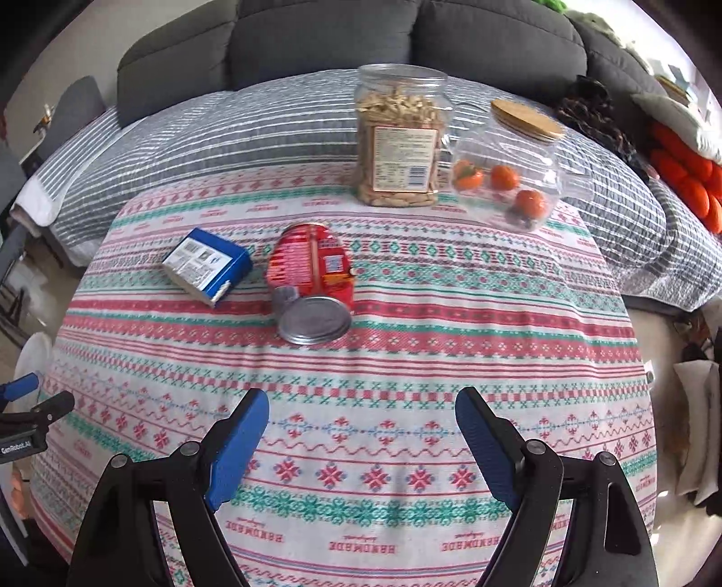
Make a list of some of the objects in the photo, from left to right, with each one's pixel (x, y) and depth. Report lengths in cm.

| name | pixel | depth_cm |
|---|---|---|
| blue box | [207, 265] | 21.6 |
| red tin can | [310, 277] | 19.8 |
| clear jar of peanuts | [404, 114] | 19.6 |
| orange tomato | [467, 176] | 28.1 |
| orange tomato | [503, 177] | 26.8 |
| glass jar wooden lid | [525, 119] | 17.6 |
| orange tomato | [531, 203] | 26.4 |

